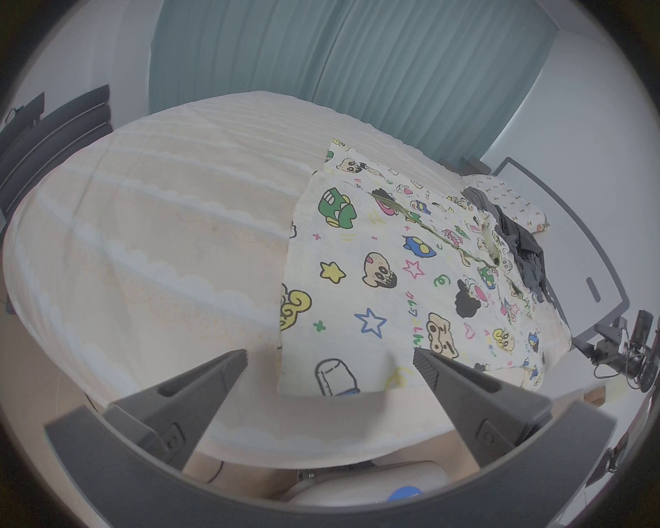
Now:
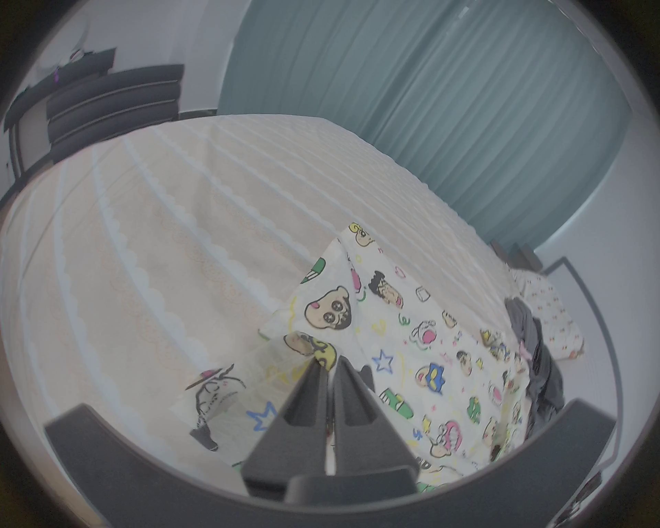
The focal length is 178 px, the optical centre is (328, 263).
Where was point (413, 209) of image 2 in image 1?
[366, 138]
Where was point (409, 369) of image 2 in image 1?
[404, 201]
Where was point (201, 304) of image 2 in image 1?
[278, 173]
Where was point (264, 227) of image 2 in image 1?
[285, 146]
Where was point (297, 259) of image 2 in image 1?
[314, 157]
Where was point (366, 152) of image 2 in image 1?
[312, 107]
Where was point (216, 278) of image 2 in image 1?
[278, 164]
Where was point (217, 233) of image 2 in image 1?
[260, 149]
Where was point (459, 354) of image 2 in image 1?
[433, 204]
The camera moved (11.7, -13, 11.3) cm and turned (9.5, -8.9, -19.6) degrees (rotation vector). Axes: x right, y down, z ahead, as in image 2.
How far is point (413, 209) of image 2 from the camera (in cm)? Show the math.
In image 1: (366, 138)
Lens distortion: too large to triangulate
Depth by eye ≈ 52.7 cm
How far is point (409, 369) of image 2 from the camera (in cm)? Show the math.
In image 1: (404, 201)
Lens distortion: too large to triangulate
Depth by eye ≈ 18.0 cm
